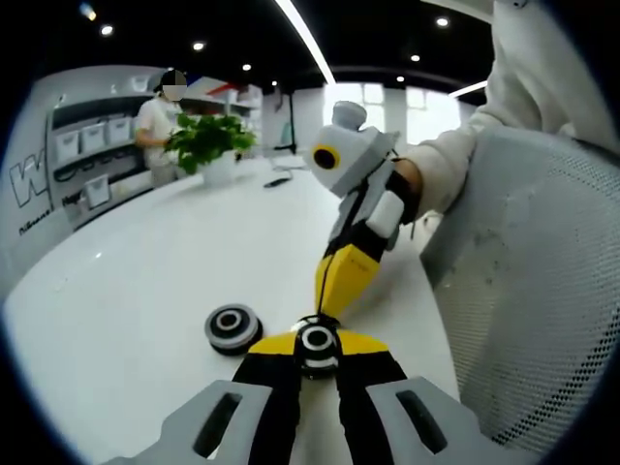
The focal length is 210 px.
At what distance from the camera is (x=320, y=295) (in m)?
0.14

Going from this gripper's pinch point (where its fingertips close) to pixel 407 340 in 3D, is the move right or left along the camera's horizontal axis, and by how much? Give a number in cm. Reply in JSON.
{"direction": "right", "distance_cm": 6.7}

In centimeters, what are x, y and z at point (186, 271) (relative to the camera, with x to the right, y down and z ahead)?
(-15.9, 4.3, 21.9)

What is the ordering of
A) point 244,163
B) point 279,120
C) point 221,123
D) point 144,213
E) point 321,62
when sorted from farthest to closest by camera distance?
point 279,120 → point 321,62 → point 244,163 → point 221,123 → point 144,213

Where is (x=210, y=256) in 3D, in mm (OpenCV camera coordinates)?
(-139, 25, 252)

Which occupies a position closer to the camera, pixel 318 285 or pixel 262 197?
pixel 318 285

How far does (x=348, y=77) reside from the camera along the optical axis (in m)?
3.92

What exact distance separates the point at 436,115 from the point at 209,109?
505.4cm

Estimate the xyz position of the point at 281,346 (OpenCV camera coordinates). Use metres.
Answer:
(-0.016, 0.051, 0.087)

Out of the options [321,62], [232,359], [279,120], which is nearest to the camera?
[232,359]

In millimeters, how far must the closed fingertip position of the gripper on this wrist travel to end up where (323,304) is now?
21

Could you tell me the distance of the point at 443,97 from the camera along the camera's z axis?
3556mm

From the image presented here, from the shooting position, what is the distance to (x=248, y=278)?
209 millimetres

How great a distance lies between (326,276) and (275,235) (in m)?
0.17

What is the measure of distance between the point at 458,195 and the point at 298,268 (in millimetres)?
213

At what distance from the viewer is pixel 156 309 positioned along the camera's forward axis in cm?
15.7

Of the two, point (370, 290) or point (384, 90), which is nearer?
point (370, 290)

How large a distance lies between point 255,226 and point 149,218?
1.192ft

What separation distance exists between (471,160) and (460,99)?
19.490ft

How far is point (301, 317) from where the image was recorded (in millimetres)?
162

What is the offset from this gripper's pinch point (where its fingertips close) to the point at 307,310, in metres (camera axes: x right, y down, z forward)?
(-0.009, 0.004, 0.053)

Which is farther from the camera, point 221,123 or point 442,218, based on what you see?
point 221,123

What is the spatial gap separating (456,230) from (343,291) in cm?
17.2

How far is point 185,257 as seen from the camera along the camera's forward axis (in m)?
0.25

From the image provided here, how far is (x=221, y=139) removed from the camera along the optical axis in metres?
0.60

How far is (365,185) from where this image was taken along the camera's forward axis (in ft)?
0.61

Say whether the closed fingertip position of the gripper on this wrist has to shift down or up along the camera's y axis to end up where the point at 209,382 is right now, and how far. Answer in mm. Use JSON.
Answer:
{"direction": "down", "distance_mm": 40}
